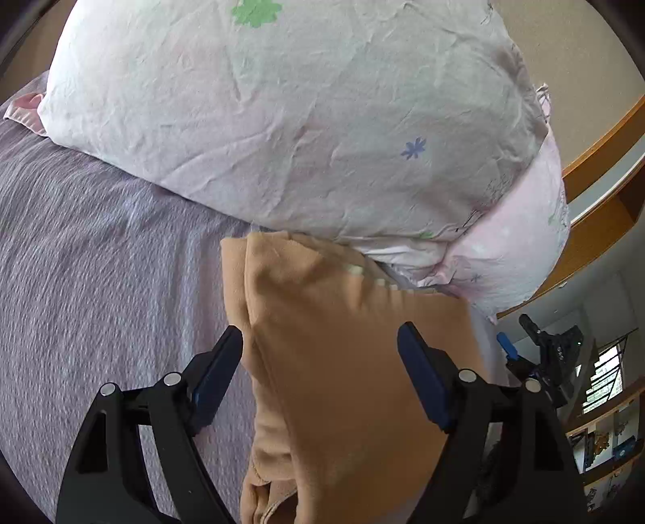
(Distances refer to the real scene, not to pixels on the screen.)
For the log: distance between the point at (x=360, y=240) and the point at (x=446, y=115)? 135 millimeters
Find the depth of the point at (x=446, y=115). 137 millimeters
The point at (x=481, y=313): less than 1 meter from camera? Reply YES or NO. YES
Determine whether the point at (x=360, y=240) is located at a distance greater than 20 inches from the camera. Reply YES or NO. NO
